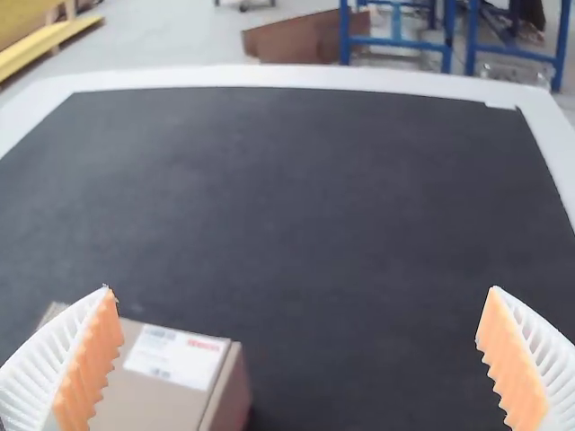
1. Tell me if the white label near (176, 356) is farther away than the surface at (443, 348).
no
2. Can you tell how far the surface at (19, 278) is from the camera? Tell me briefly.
I'd estimate 534 millimetres.
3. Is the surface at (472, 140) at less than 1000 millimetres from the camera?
yes
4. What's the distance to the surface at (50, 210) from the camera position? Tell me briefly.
Its depth is about 648 millimetres.
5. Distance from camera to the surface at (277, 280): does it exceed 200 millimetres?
yes
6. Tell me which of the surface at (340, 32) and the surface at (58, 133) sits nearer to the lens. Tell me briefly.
That's the surface at (58, 133).
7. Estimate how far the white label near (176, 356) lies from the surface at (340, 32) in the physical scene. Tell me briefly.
Straight line: 3017 millimetres.
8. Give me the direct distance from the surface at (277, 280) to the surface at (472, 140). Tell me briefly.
About 445 millimetres, straight-line.
